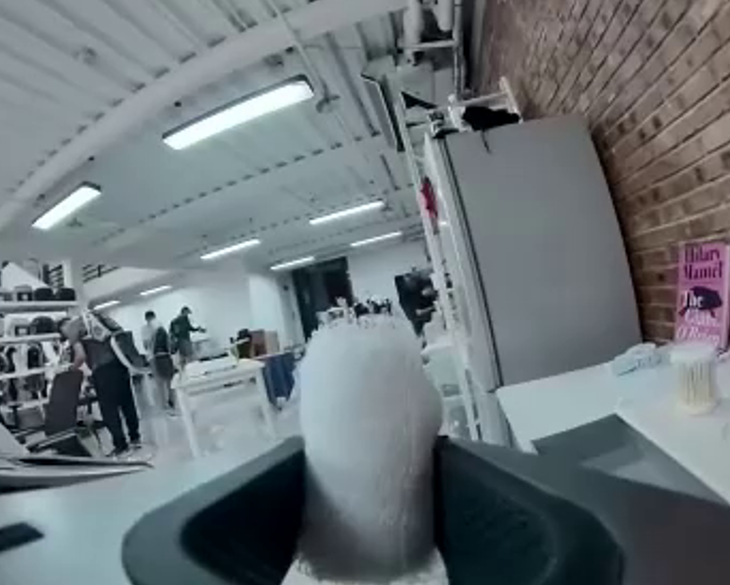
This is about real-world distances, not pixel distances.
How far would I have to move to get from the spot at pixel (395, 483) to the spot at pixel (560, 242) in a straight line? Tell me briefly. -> Around 102 cm.
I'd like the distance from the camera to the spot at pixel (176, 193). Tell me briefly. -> It's roughly 345 cm from the lens.
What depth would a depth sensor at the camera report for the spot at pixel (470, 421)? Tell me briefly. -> Close to 145 cm.
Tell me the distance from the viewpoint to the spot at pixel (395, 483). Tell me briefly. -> Looks like 8 cm.
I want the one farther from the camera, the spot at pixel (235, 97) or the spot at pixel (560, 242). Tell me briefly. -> I think the spot at pixel (235, 97).
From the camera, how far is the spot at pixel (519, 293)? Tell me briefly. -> About 91 cm from the camera.
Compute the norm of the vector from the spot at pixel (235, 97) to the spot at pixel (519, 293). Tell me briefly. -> I'd say 259 cm.
